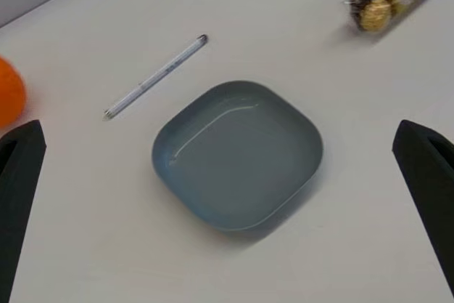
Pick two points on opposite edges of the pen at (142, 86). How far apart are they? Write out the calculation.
Physical span ~ 14.1 cm
Edges: (104, 117), (206, 37)
Span in the image = sqrt((206 - 104)**2 + (117 - 37)**2) = 130 px
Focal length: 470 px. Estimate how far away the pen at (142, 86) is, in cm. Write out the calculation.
Depth = focal length * physical span / span in the image = 470 * 14.1 / 130 = 51.0 cm
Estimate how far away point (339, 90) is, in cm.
44.9
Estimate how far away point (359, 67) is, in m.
0.458
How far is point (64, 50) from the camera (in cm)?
54.8
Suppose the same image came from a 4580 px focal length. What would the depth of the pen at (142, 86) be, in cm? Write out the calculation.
Depth = focal length * physical span / span in the image = 4580 * 14.1 / 130 = 496.8 cm
